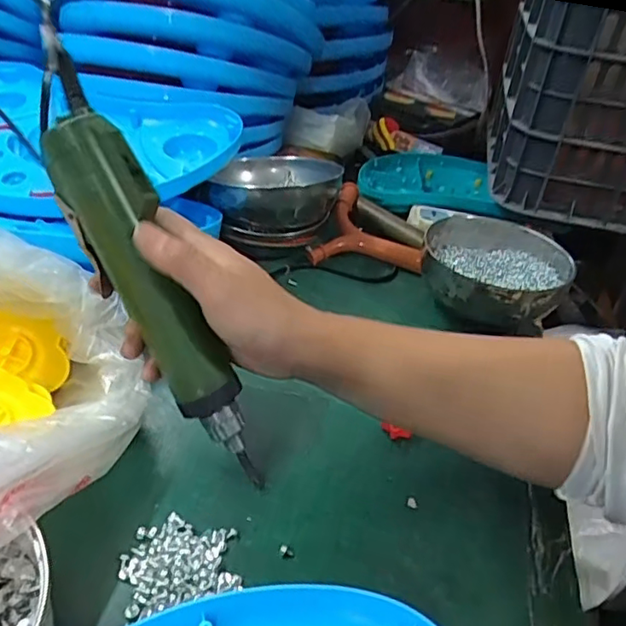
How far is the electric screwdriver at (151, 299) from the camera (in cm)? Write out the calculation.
Edge pixels: (55, 57), (261, 486)
True size across the line of sight ≈ 28.6 cm
Apparent size = √((261 - 55)² + (486 - 57)²) = 476 px
Focal length ≈ 570 px
Distance = focal length × true size / apparent size = 570 × 28.6 / 476 = 34.2 cm
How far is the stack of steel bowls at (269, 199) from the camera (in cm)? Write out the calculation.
Edge pixels: (194, 195), (339, 194)
True size across the line of sight ≈ 15.6 cm
Apparent size = √((339 - 194)² + (195 - 194)²) = 145 px
Distance = focal length × true size / apparent size = 570 × 15.6 / 145 = 61.3 cm
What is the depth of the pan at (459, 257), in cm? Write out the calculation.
Edge pixels: (337, 207), (567, 293)
True size across the line of sight ≈ 25.5 cm
Apparent size = √((567 - 337)² + (293 - 207)²) = 246 px
Distance = focal length × true size / apparent size = 570 × 25.5 / 246 = 59.1 cm
